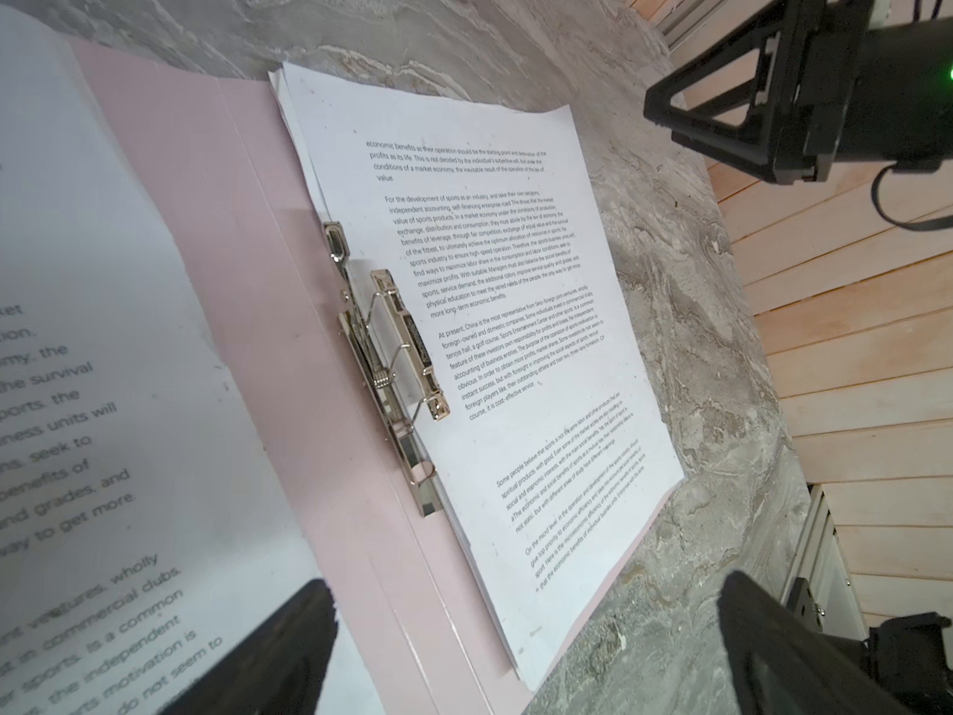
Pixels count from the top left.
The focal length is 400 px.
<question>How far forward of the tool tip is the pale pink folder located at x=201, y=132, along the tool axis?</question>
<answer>12.3 centimeters in the pointing direction.</answer>
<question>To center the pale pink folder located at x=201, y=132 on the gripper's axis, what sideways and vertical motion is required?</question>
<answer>Move the gripper 12.8 centimeters left and 9.5 centimeters up.</answer>
